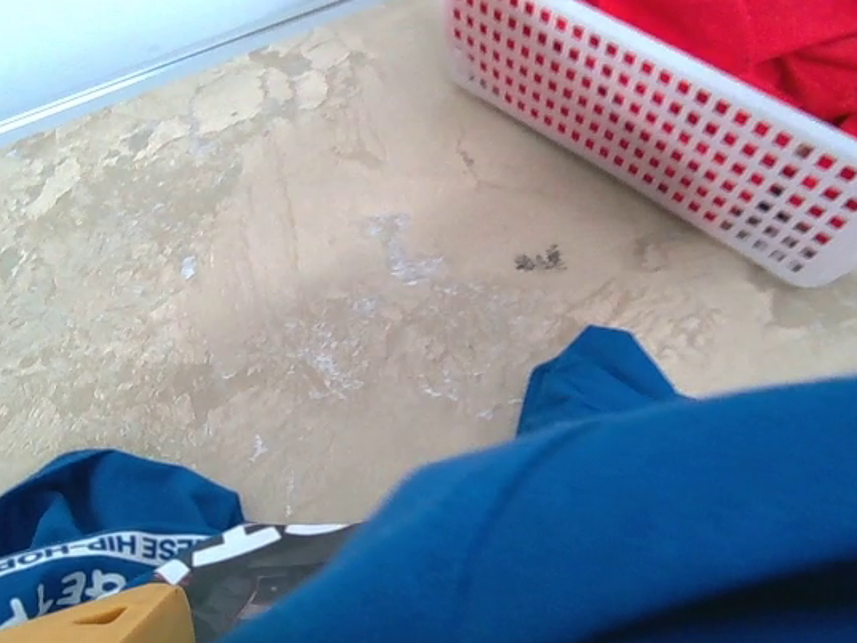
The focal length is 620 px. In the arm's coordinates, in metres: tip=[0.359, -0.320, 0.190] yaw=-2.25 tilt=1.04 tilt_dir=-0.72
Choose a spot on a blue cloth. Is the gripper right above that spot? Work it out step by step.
Blue cloth: at (78, 557)
Going straight down, the gripper lands at: (399, 605)
Gap right in the picture ≈ -0.100 m
Gap up in the picture ≈ 0.040 m
Picture right, in the arm's axes = (cos(yaw), sin(yaw)) = (cos(-2.25), sin(-2.25)) = (-0.628, -0.778)
Picture up, in the arm's axes = (-sin(yaw), cos(yaw)) = (0.778, -0.628)
Move = gap right · picture right + gap up · picture up = -0.100 · (-0.628, -0.778) + 0.040 · (0.778, -0.628) = (0.094, 0.053) m
Goal = tip + move = (0.359, -0.320) + (0.094, 0.053) = (0.453, -0.267) m
Distance to move = √(0.094² + 0.053²) = 0.108 m
Lined up (within 0.02 m)? 0.108 ≥ 0.02, so no
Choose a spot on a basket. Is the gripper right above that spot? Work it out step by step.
Basket: at (792, 192)
Going straight down, the gripper lands at: (399, 605)
Gap right in the picture ≈ 0.198 m
Gap up in the picture ≈ 0.219 m
Picture right, in the arm's axes = (cos(yaw), sin(yaw)) = (cos(-2.25), sin(-2.25)) = (-0.628, -0.778)
Picture up, in the arm's axes = (-sin(yaw), cos(yaw)) = (0.778, -0.628)
Move = gap right · picture right + gap up · picture up = 0.198 · (-0.628, -0.778) + 0.219 · (0.778, -0.628) = (0.046, -0.292) m
Goal = tip + move = (0.359, -0.320) + (0.046, -0.292) = (0.405, -0.612) m
Distance to move = √(0.046² + (-0.292)²) = 0.296 m
Lined up (within 0.02 m)? 0.296 ≥ 0.02, so no
